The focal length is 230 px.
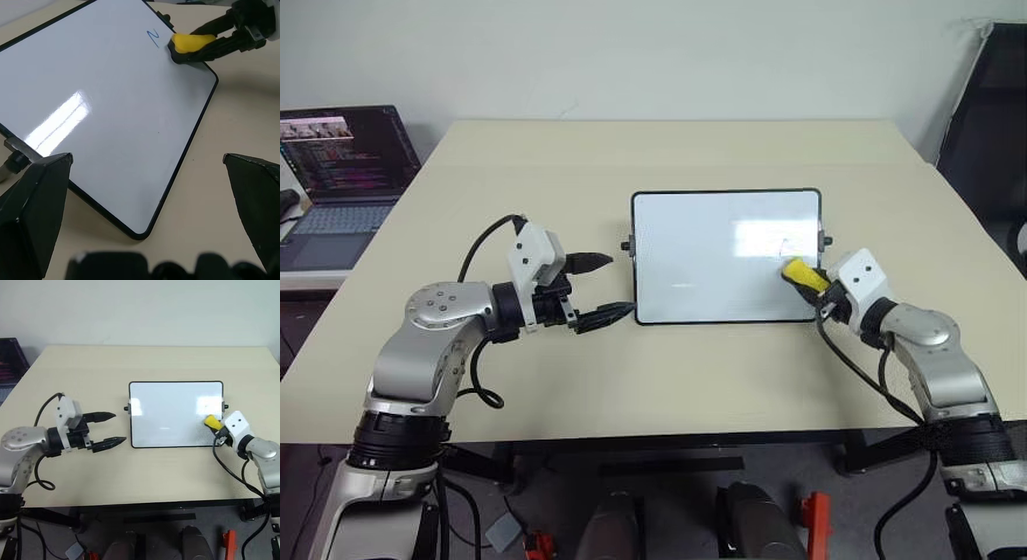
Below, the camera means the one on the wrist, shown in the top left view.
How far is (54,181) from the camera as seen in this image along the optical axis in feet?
0.258

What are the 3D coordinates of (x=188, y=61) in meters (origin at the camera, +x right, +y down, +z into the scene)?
(0.067, -0.109, 0.319)

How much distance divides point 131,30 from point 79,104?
14.3 cm

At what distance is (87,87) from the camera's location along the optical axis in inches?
8.79

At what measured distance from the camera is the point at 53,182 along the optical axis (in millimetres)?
77

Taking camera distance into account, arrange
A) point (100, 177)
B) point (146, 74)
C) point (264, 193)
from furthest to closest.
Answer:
point (146, 74)
point (100, 177)
point (264, 193)

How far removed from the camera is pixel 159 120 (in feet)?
0.851

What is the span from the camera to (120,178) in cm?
20.5

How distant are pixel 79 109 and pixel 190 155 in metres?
0.134

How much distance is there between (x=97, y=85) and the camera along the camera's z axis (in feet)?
0.757

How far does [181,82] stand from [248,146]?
0.116 meters

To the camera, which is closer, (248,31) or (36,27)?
(36,27)

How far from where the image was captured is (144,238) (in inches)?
7.71

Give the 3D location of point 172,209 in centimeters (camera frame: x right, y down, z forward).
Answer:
(3.1, 6.6, 21.7)

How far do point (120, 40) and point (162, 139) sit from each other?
13.2 centimetres

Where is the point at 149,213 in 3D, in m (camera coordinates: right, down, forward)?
(0.008, 0.067, 0.207)

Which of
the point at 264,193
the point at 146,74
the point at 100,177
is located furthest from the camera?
the point at 146,74

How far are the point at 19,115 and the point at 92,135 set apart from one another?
0.063 metres

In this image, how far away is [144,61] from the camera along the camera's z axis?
284 mm

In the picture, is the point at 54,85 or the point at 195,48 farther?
the point at 195,48

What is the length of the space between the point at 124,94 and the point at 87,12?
4.34 inches

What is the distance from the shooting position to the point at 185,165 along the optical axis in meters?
0.254

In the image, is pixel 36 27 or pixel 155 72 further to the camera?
pixel 155 72
